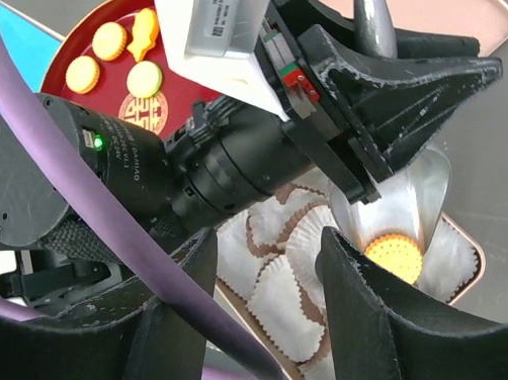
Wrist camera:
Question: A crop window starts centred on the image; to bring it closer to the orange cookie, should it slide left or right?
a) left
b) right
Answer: b

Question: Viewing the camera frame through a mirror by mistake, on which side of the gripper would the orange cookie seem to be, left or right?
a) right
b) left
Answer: b

